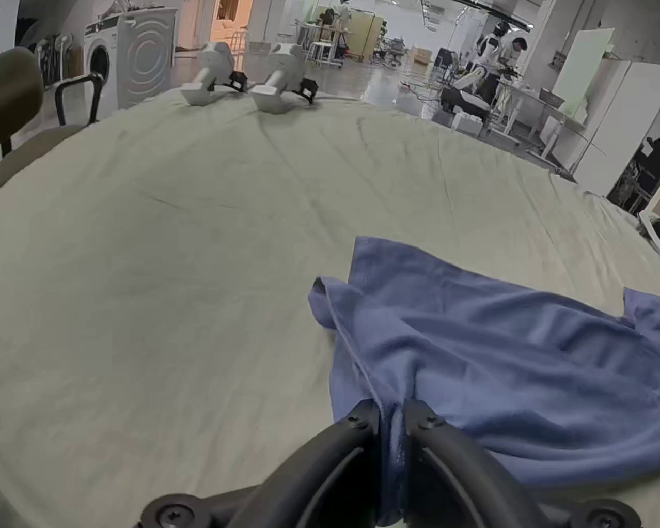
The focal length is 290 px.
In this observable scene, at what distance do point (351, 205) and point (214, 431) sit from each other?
0.314 m

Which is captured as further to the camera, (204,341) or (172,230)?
(172,230)

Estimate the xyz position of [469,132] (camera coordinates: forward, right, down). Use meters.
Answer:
(2.946, 1.560, -1.578)

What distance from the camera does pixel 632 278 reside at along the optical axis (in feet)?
1.353

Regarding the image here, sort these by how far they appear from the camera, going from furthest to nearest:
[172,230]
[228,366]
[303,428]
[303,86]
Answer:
1. [303,86]
2. [172,230]
3. [228,366]
4. [303,428]

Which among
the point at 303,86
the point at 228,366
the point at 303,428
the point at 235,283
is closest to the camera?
the point at 303,428

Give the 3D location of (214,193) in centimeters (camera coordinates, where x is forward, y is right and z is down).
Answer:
(37.7, -15.9, -9.4)

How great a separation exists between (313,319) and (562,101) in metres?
4.144

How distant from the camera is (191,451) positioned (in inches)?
6.45

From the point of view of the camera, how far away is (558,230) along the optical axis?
478mm

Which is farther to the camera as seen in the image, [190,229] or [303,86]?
[303,86]

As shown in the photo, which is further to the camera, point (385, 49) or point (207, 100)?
point (385, 49)

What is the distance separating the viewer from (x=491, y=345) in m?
0.223

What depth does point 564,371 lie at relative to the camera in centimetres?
19.6

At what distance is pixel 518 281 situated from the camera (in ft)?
1.093

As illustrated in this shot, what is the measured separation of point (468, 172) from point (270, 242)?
48.9 cm

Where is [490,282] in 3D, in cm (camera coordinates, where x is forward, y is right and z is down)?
(28.2, 17.1, 2.0)

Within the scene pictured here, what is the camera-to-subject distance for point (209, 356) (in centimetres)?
21.9

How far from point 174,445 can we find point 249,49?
24.267ft

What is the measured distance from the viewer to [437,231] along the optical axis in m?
0.385

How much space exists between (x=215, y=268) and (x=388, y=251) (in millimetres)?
176

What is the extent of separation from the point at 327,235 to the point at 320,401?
0.192 m

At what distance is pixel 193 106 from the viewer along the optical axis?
67.3 centimetres
